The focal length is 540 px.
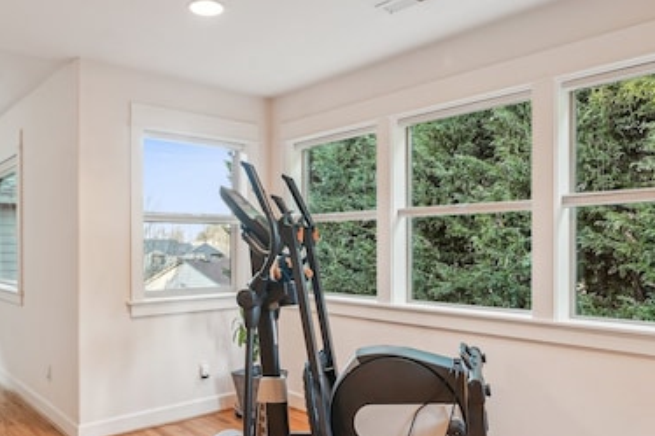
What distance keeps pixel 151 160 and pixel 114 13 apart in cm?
121

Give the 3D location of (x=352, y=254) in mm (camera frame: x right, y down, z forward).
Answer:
(168, 266, 3830)

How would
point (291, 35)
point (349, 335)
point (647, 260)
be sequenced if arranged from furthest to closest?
point (349, 335), point (291, 35), point (647, 260)

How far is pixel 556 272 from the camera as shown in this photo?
271 centimetres

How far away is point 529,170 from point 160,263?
246cm

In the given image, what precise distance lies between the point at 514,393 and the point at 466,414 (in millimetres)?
740

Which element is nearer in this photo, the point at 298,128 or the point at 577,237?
the point at 577,237

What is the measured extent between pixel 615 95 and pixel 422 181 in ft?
3.63

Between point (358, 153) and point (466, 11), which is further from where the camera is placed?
point (358, 153)

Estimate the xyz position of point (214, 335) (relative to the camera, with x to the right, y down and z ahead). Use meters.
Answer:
(-0.85, 0.87, 3.88)

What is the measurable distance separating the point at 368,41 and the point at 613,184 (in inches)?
58.4

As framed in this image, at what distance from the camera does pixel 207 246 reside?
406cm

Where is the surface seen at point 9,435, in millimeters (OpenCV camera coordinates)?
(-2085, 1423, 3261)

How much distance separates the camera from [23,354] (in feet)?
13.3

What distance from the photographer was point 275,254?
2.49m

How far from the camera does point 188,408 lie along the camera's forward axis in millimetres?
3670

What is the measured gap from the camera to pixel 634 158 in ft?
8.62

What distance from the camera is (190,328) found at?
3.73m

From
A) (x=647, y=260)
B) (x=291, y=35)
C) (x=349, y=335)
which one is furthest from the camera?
(x=349, y=335)

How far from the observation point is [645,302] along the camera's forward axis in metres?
2.58

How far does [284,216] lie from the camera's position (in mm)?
2461

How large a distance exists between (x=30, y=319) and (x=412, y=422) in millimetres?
3124

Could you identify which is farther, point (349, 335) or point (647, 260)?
point (349, 335)
